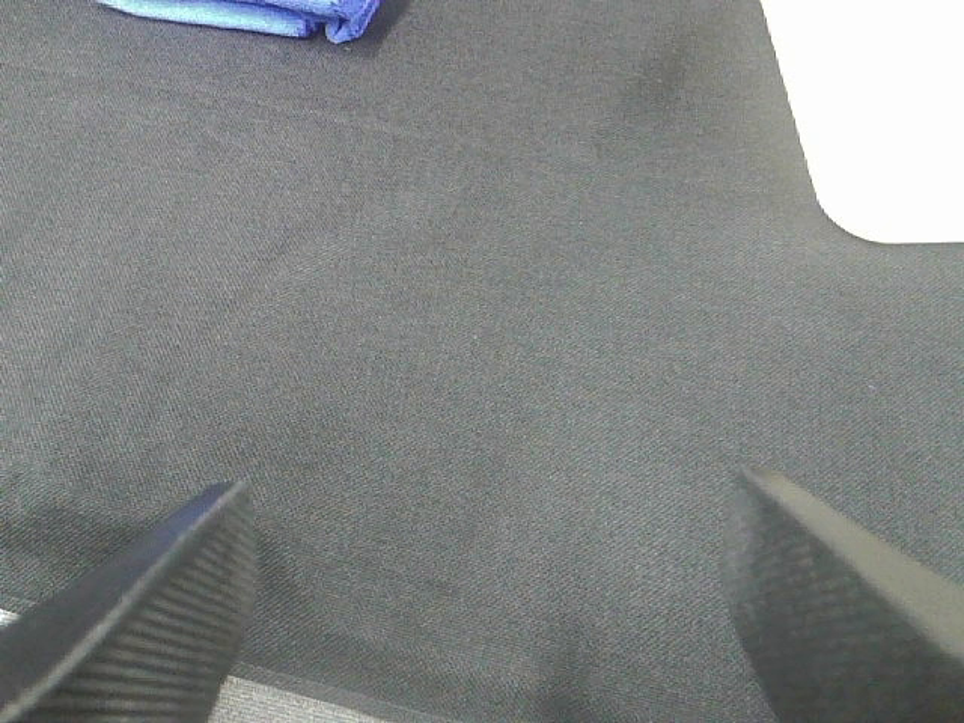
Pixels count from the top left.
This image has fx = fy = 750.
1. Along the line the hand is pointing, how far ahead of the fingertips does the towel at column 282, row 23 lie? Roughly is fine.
I'd say 0.38 m.
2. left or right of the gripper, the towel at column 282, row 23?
For the towel at column 282, row 23, it's left.
